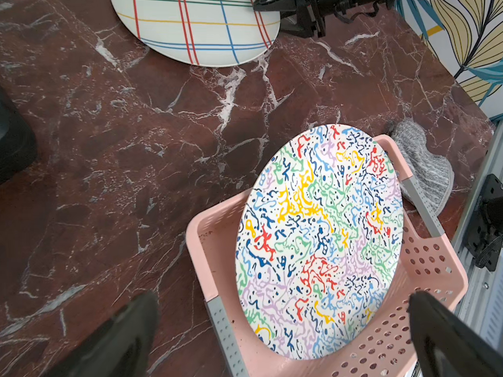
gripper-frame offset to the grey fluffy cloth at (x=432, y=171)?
right: 255 mm; down: 138 mm; forward: 321 mm
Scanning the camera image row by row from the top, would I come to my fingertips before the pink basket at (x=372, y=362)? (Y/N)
Y
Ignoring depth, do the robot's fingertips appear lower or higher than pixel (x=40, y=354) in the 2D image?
higher
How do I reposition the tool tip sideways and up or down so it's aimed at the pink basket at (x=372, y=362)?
right: 99 mm; down: 231 mm
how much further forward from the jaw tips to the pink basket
approximately 97 mm
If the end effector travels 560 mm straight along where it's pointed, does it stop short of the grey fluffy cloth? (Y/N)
N
